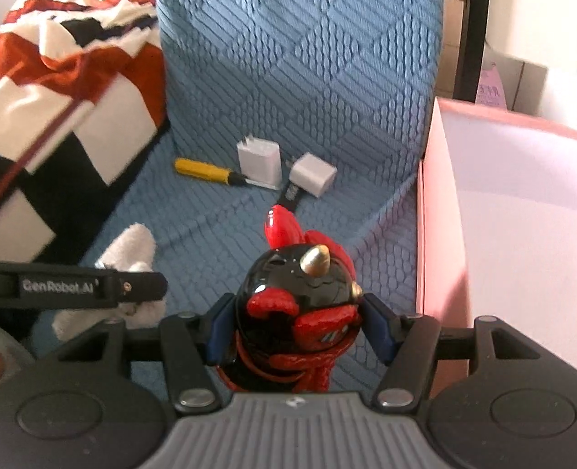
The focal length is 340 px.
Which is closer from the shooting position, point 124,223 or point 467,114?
point 467,114

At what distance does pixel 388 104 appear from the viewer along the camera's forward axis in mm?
361

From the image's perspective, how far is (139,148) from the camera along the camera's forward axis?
1.408ft

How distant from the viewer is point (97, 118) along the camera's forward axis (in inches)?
13.90

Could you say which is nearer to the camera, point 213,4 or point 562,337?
point 562,337

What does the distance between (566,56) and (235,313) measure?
1.406ft

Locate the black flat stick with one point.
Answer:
(291, 198)

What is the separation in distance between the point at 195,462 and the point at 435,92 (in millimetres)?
412

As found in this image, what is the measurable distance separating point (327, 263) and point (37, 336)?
0.348 m

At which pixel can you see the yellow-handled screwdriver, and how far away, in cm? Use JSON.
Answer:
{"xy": [203, 171], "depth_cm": 44.3}

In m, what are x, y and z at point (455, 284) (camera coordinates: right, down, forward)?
(0.099, 0.030, 0.182)

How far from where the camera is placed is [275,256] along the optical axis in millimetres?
122

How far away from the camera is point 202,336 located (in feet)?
0.295

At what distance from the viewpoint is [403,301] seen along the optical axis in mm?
302

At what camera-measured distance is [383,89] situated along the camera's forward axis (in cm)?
35.2

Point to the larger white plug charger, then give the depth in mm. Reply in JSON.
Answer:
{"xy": [259, 162], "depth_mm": 408}

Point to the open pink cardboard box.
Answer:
(426, 229)

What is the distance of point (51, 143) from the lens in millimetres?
299

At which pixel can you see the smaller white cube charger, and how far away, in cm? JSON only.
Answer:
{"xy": [315, 174], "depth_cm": 39.4}

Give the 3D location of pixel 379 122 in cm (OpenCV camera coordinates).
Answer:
(10.9, -13.3, 37.9)

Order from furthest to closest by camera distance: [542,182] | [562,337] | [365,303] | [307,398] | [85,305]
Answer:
[542,182]
[562,337]
[85,305]
[365,303]
[307,398]

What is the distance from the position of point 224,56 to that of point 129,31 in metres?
0.198
